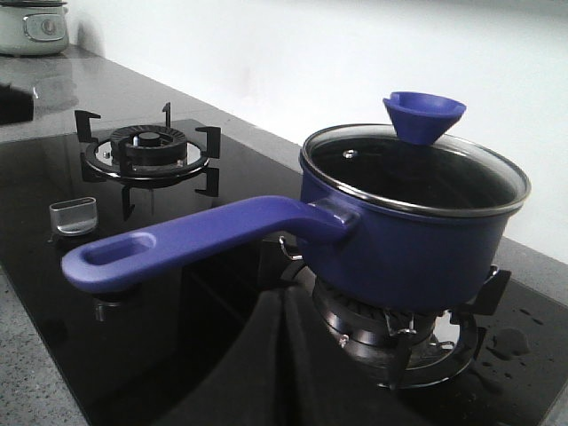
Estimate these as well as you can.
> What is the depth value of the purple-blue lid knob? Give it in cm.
Somewhere near 29.4 cm.
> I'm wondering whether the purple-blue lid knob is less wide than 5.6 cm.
yep
